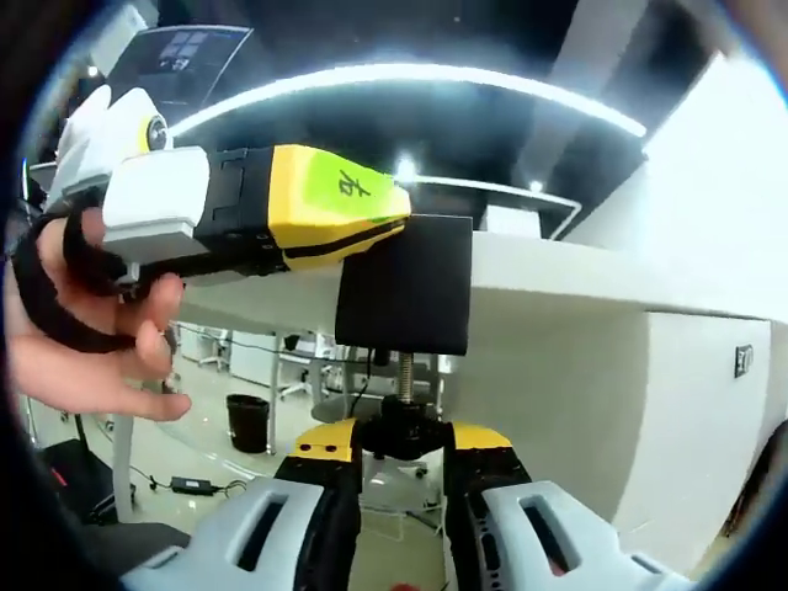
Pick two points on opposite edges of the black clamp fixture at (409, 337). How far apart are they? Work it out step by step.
True size ≈ 4.8 cm
Edges: (334, 332), (466, 341)
Size in pixels = √((466 - 334)² + (341 - 332)²) = 132 px
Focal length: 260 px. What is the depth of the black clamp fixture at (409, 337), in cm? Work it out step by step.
Depth = focal length · true size / size in pixels = 260 · 4.8 / 132 = 9.5 cm
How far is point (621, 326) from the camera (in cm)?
11.4
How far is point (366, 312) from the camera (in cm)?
9.3
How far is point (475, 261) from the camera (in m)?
0.10
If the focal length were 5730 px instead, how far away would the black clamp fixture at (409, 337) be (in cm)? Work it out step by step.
Depth = focal length · true size / size in pixels = 5730 · 4.8 / 132 = 208.4 cm
